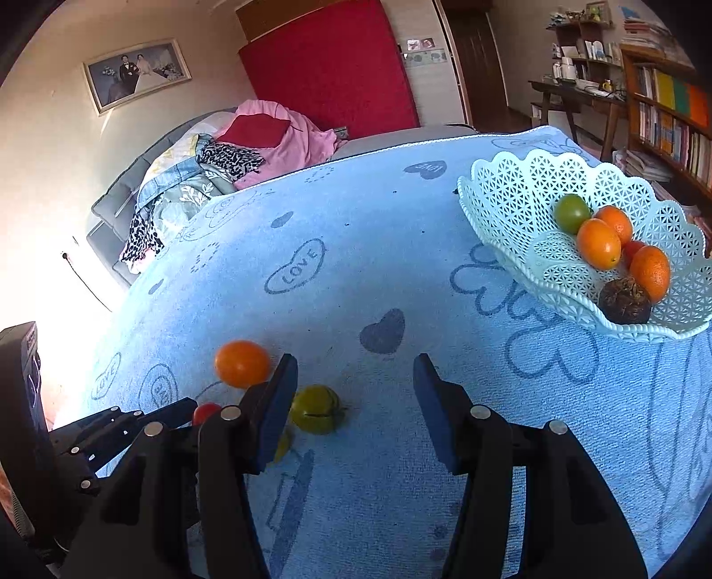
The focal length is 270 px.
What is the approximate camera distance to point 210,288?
11.58 inches

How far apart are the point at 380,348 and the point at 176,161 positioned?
4.694ft

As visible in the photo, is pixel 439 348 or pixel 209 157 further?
pixel 209 157

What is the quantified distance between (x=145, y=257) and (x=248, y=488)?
4.904 feet

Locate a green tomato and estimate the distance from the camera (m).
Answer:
(572, 214), 0.164 m

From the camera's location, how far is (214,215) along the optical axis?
0.49 metres

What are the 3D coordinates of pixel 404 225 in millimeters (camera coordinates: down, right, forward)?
(-67, 52, 266)

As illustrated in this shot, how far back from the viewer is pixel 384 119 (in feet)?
8.29

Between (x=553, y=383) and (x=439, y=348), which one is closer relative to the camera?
(x=553, y=383)

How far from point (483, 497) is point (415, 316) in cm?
14.4

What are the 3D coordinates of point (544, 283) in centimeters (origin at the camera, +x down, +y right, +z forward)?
(-0.3, 7.8, 9.2)

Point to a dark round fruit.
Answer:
(624, 301)

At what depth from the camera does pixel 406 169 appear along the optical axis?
0.37 m

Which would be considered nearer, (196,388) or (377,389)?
(377,389)

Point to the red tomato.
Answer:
[206,412]

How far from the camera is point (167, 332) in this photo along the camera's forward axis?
25.8 cm

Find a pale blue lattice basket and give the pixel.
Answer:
[512, 178]

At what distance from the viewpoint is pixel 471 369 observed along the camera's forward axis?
0.14 metres

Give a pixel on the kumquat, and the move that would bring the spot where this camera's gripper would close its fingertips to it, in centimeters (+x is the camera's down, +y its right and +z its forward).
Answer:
[243, 363], offset (1.0, -7.3, 3.7)

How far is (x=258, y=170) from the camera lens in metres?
1.20

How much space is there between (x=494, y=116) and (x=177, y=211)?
14.577 ft

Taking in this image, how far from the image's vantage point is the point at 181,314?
10.89 inches
